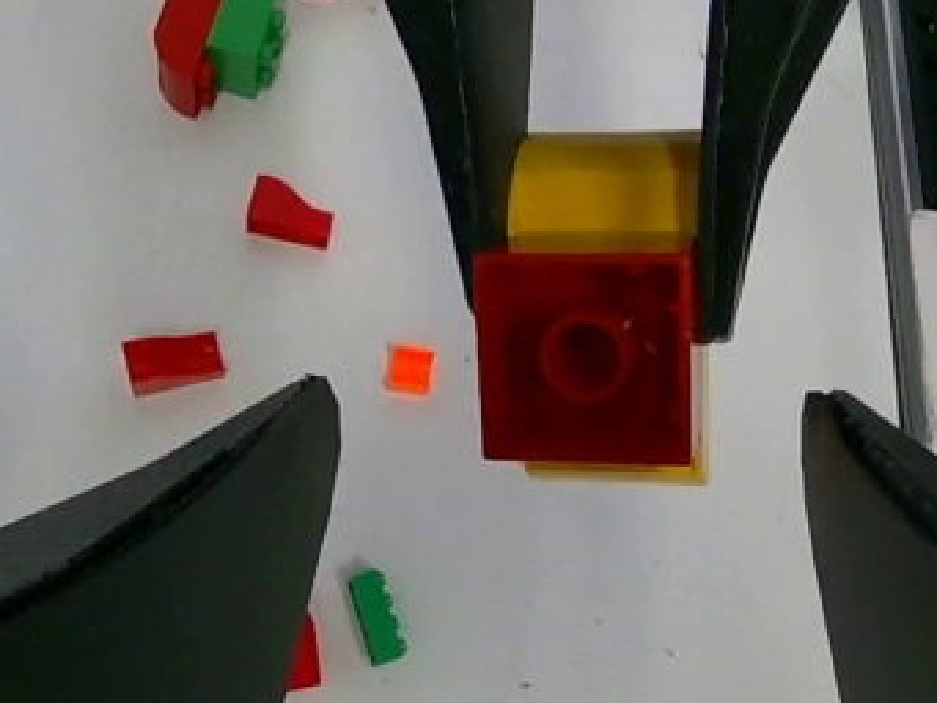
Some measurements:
To get the red-and-yellow block at pixel x=592, y=190 sliding toward the green brick at pixel x=243, y=48, which side of it do I hit, left or right, camera view?
Answer: right
Camera's view: is leftward or rightward the way to push the red square lego at pixel x=586, y=336 so it ends up touching the green brick at pixel x=243, y=48?
Answer: leftward
A rope from the camera is just long enough to reach the red square lego at pixel x=586, y=336. Would it reach the green brick at pixel x=243, y=48 too?
Answer: no
If depth keying removed only the more distant of the green brick at pixel x=243, y=48 and the red-and-yellow block at pixel x=592, y=190, would the red-and-yellow block at pixel x=592, y=190 disappear from the picture?
Answer: no
